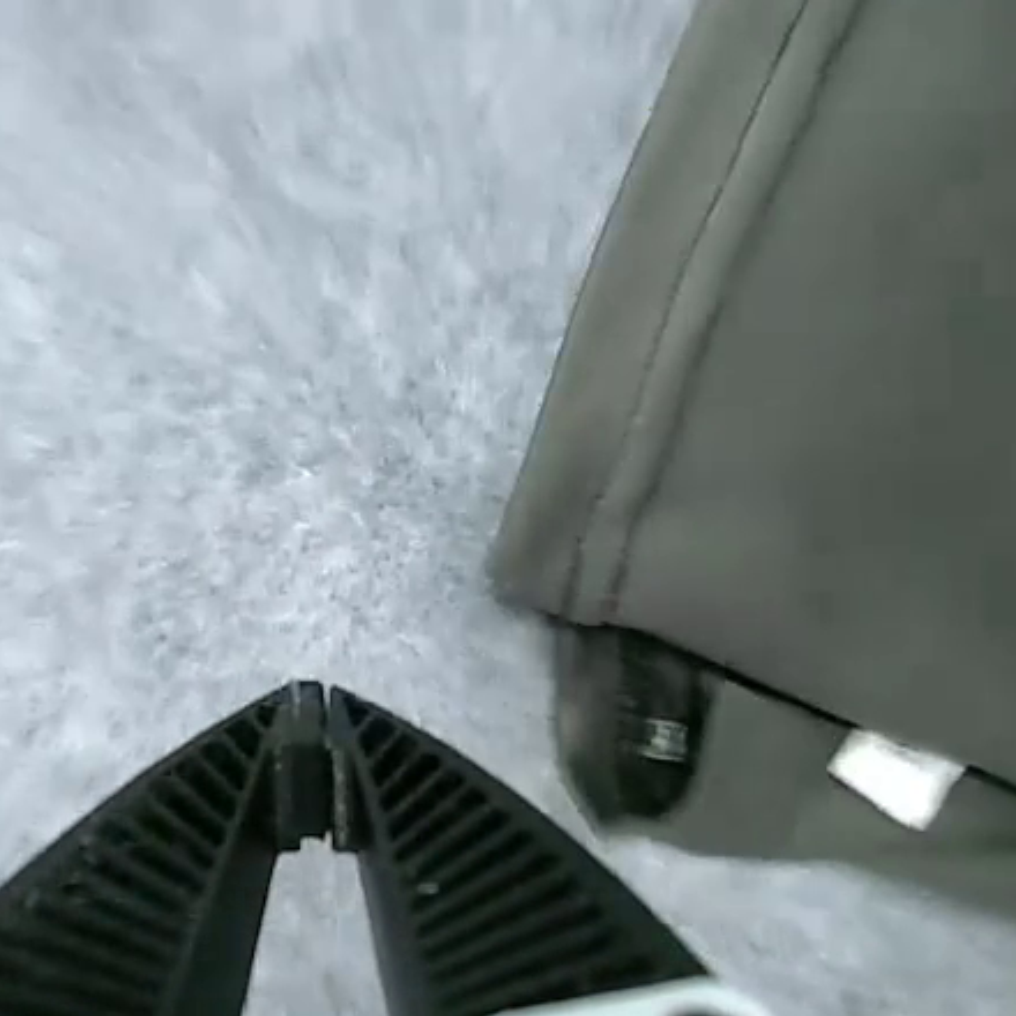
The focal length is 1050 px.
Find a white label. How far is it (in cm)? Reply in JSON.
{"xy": [899, 777], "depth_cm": 17.2}
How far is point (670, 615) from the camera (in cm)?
16.4
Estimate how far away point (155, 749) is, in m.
0.174
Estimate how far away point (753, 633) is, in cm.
16.5
